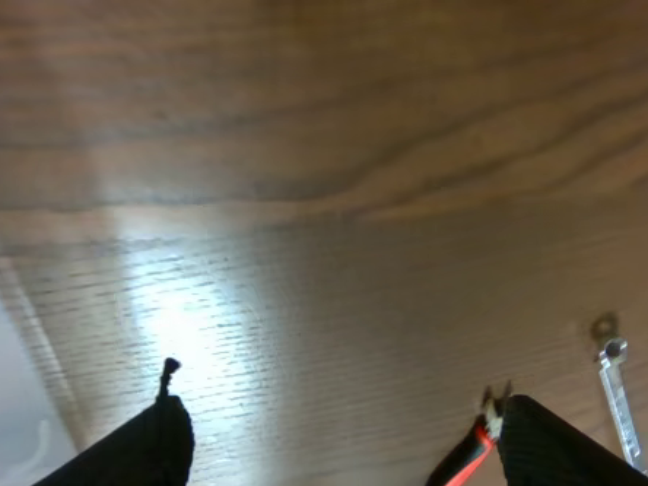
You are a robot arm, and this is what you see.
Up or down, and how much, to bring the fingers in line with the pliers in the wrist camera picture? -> Offset is 16.0 centimeters down.
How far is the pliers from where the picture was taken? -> Roughly 29.4 centimeters from the viewpoint.
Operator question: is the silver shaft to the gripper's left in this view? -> no
